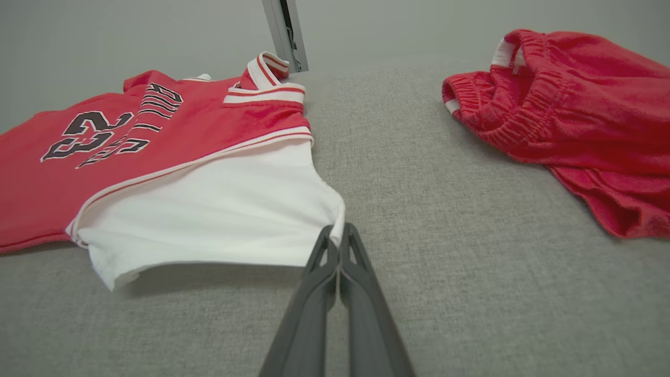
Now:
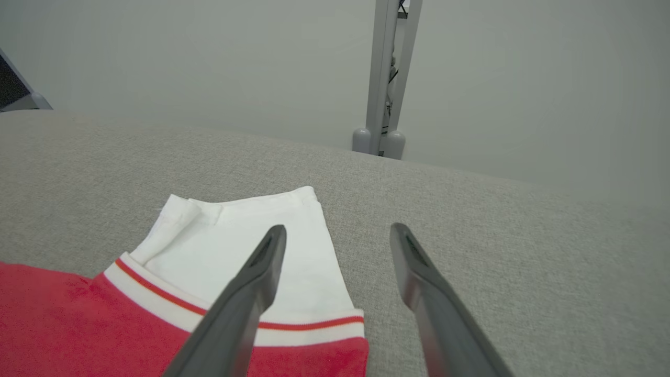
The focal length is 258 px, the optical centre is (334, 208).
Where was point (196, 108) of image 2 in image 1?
hidden
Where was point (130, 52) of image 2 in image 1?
[64, 80]
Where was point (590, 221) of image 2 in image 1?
[418, 56]
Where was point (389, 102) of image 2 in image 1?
[294, 59]
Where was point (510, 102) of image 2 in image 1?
[379, 29]
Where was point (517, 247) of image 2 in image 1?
[365, 72]
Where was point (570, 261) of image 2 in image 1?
[397, 69]
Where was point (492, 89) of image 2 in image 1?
[363, 23]
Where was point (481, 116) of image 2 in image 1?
[364, 48]
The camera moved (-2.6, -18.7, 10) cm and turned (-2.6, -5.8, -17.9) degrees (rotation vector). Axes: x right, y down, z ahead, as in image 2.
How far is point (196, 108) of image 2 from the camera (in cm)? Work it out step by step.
Match in image 1: hidden, so can't triangulate
Depth by eye ≈ 62.8 cm
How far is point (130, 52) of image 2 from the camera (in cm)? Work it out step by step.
Match in image 1: (64, 80)
Lens distortion: too large to triangulate
Depth by eye ≈ 56.8 cm
